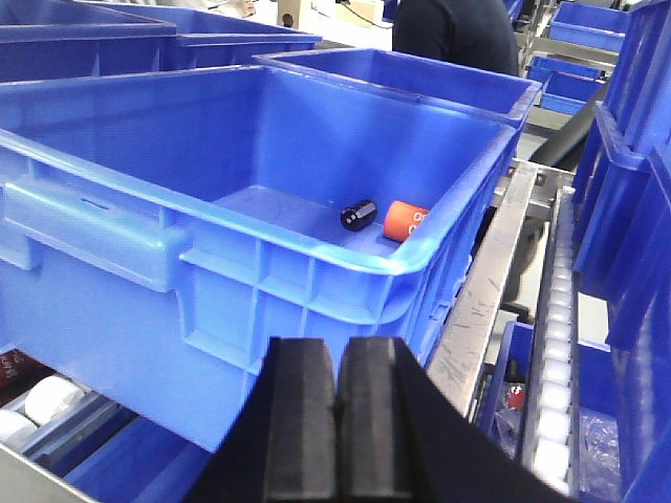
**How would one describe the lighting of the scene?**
Bright, with a washed-out background

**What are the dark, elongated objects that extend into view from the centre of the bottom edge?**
The gripper's fingers

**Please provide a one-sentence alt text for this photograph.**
A robot or hand-held gripper faces a blue plastic bin holding two small cylindrical objects, with further bins and roller tracks nearby.

**Does the orange cylinder at column 406, row 221 appear deeper in the image than the blue bin at column 262, row 236?**
Yes

